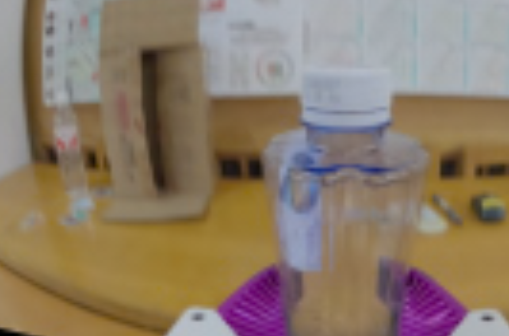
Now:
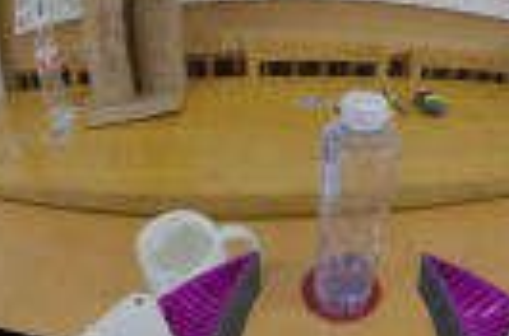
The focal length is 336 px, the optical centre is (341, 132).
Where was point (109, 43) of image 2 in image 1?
[128, 133]
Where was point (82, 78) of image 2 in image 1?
[105, 164]
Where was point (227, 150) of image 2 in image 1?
[248, 269]
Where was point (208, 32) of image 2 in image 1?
[242, 129]
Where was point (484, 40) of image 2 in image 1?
out of view
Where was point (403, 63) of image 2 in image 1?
[456, 162]
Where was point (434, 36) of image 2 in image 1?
[488, 128]
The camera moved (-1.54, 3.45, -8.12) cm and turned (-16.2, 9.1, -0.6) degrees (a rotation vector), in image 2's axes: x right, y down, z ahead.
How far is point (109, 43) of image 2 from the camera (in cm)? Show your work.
Match in image 1: (128, 133)
Lens distortion: too large to triangulate
Estimated depth ≈ 53.3 cm
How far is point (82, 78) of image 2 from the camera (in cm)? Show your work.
Match in image 1: (105, 164)
Lens distortion: too large to triangulate
Estimated depth ≈ 72.0 cm
